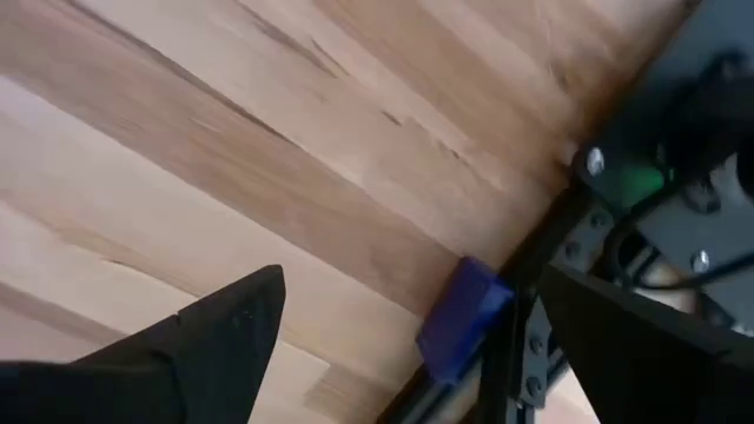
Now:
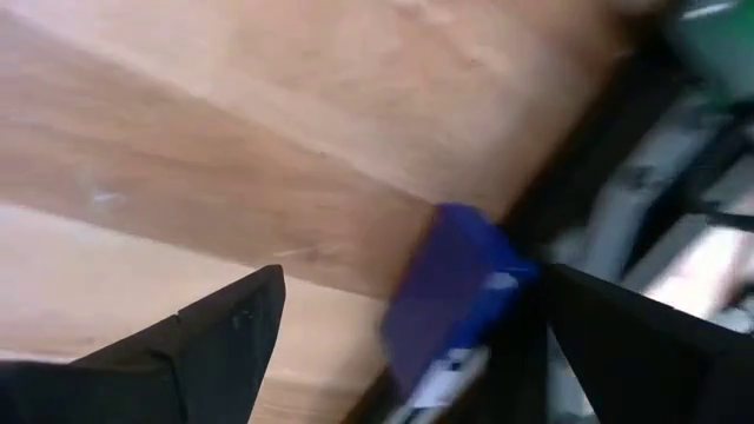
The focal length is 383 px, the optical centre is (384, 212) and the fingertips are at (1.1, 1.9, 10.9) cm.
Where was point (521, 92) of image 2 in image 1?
[509, 200]
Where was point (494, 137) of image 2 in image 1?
[494, 221]
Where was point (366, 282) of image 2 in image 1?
[414, 303]
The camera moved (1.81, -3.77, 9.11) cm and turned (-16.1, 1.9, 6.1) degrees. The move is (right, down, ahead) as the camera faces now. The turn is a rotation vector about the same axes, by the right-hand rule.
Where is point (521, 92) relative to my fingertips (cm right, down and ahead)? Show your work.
In image 1: (509, 200)
Lens distortion: small
With the camera's turn undone = (509, 200) rotated by (16.1, -1.9, -6.1) degrees = (494, 76)
Shift in x = 494 − 521 = -27 px
Pixels from centre = 494 − 384 = 110 px
Depth = (focal length × move right − pixels from centre × move ahead) / shift = (383 × 1.81 − 110 × 9.11) / (-27) = (693.23 − 1002.1) / (-27) = -308.87 / (-27) = 11.4 cm
Right of the camera = (x − centre x) × depth / focal length = (521 − 384) × 11.4 / 383 = 4.1 cm
Down from the camera = (y − centre y) × depth / focal length = (92 − 212) × 11.4 / 383 = -3.6 cm
Offset = (right, down, depth) − fingertips = (4.1, -3.6, 11.4) − (1.1, 1.9, 10.9) = (3.0, -5.5, 0.5) cm
Would closing now pinch that exact spot? no
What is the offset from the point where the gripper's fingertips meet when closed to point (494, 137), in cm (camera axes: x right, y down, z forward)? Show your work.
In image 1: (494, 221)
Lens distortion: small
With the camera's turn undone = (494, 221) rotated by (16.1, -1.9, -6.1) degrees = (479, 100)
Shift in y = 100 − 137 = -37 px
Pixels from centre = 100 − 212 = -112 px
Depth = (focal length × move down − pixels from centre × move ahead) / shift = (383 × (-3.77) − (-112) × 9.11) / (-37) = (-1443.91 − (-1020.32)) / (-37) = -423.59 / (-37) = 11.4 cm
Right of the camera = (x − centre x) × depth / focal length = (494 − 384) × 11.4 / 383 = 3.3 cm
Down from the camera = (y − centre y) × depth / focal length = (137 − 212) × 11.4 / 383 = -2.2 cm
Offset = (right, down, depth) − fingertips = (3.3, -2.2, 11.4) − (1.1, 1.9, 10.9) = (2.2, -4.1, 0.5) cm
Would closing now pinch that exact spot? no
